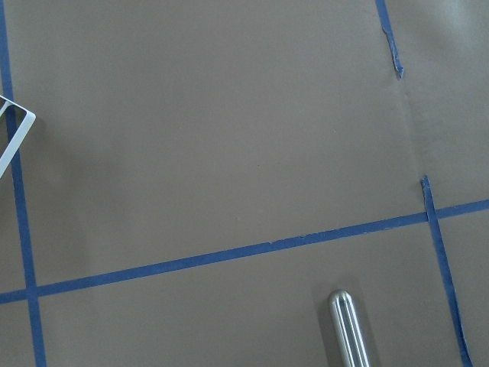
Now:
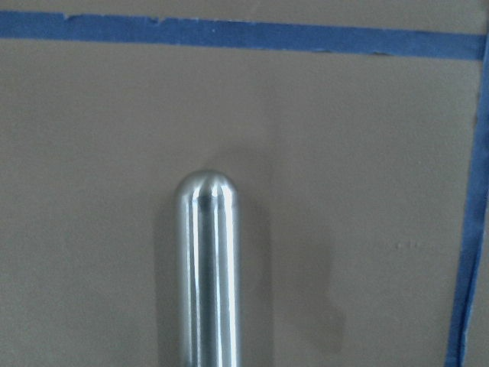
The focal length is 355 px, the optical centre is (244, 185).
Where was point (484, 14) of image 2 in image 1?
[423, 204]
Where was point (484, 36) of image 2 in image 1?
[425, 212]
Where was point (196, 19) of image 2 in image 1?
[317, 232]
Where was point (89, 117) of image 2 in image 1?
[284, 278]
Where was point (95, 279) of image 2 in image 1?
[298, 347]
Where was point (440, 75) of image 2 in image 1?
[414, 230]
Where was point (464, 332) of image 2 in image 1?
[463, 337]
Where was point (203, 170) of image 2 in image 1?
[336, 290]
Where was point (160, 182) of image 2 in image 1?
[316, 298]
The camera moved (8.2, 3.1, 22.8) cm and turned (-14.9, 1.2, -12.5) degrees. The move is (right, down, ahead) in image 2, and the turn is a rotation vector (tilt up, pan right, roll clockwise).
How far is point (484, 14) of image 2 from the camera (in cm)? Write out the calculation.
Match in image 1: (423, 204)
Lens distortion: small
Corrected for the turn = (423, 204) rotated by (14.9, -1.2, 12.5) degrees = (417, 150)
Parallax in y = 150 - 14 = 136 px
Pixels from centre = 150 - 185 = -35 px
Depth = (focal length * move down - pixels from centre * move ahead) / parallax = (355 * 3.1 - (-35) * 22.8) / 136 = (1100.5 - (-798)) / 136 = 1898.5 / 136 = 14.0 cm
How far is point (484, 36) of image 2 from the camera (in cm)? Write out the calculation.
Match in image 1: (425, 212)
Lens distortion: small
Corrected for the turn = (425, 212) rotated by (14.9, -1.2, 12.5) degrees = (416, 158)
Parallax in y = 158 - 36 = 122 px
Pixels from centre = 158 - 185 = -27 px
Depth = (focal length * move down - pixels from centre * move ahead) / parallax = (355 * 3.1 - (-27) * 22.8) / 122 = (1100.5 - (-615.6)) / 122 = 1716.1 / 122 = 14.1 cm
